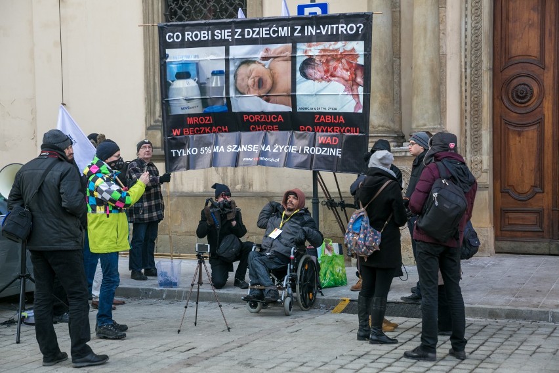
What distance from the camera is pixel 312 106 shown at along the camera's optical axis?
9.99 meters

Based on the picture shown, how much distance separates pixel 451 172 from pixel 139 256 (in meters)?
5.40

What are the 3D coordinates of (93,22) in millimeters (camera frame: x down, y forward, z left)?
(-2776, 14117, 3154)

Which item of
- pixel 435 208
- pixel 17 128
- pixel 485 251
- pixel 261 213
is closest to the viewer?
pixel 435 208

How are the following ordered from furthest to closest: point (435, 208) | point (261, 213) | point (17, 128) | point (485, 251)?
1. point (17, 128)
2. point (485, 251)
3. point (261, 213)
4. point (435, 208)

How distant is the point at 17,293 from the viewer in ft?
31.6

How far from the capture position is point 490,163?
11812 millimetres

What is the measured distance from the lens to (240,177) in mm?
13055

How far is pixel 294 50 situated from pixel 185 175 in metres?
4.07

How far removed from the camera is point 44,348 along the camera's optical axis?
6891 millimetres

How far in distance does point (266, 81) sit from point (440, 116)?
9.88ft

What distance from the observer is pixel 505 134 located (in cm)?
1195

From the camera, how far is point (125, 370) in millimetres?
6656

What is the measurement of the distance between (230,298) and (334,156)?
210 centimetres

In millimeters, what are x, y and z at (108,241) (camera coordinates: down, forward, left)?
(523, 7852, 1612)

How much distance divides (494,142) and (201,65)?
4448 mm

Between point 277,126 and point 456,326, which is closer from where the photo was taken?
point 456,326

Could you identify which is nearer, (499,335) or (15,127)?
(499,335)

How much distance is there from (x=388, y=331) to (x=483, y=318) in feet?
4.15

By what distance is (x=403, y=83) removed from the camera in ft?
40.3

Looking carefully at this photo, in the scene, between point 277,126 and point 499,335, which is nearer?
point 499,335

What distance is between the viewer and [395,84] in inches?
482

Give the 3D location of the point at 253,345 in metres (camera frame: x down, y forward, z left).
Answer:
(1.43, 7.52, 0.23)
